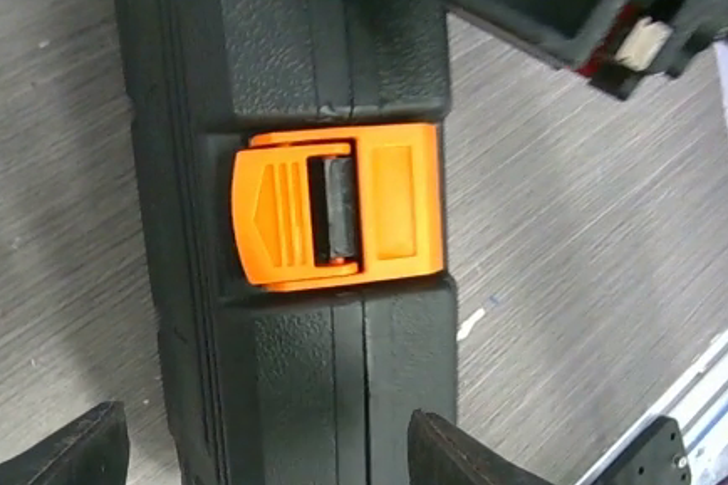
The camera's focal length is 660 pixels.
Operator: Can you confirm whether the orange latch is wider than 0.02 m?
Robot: yep
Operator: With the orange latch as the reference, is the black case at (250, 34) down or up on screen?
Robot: up
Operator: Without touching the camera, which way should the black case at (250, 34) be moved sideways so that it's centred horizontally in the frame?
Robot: right
